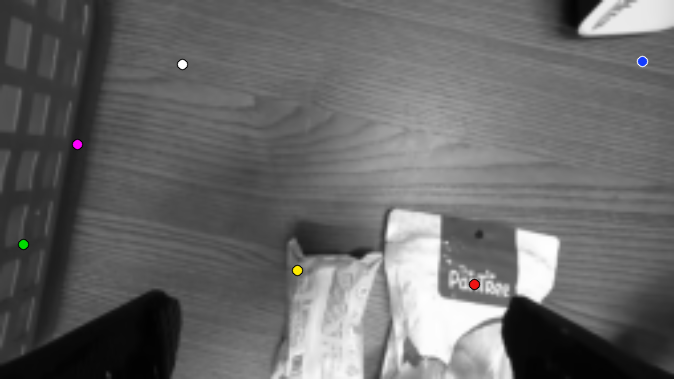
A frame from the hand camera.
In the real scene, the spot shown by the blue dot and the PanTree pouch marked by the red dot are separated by 24 cm, point to point.
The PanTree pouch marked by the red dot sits 27 cm from the camera.
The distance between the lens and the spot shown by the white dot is 28 cm.
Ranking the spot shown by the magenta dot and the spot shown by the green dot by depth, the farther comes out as the spot shown by the magenta dot.
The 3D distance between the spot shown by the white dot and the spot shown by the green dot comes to 17 cm.
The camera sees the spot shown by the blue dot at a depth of 29 cm.
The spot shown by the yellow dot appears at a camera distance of 27 cm.
